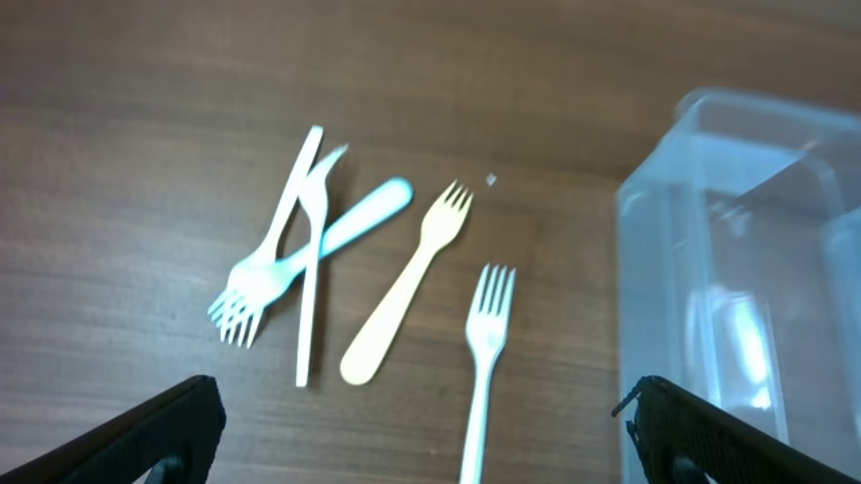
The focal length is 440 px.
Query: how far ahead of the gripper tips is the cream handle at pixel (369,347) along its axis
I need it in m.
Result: 0.151 meters
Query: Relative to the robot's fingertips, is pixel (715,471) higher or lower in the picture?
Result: lower
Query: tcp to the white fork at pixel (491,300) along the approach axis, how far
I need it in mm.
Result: 184 millimeters
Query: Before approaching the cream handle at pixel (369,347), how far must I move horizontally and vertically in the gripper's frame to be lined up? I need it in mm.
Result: left: 40 millimeters, down: 111 millimeters
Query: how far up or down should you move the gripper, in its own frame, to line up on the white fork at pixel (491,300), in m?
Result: down: 0.096 meters
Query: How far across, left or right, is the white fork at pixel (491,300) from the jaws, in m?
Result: right: 0.042 meters
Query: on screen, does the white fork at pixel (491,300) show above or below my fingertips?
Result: above
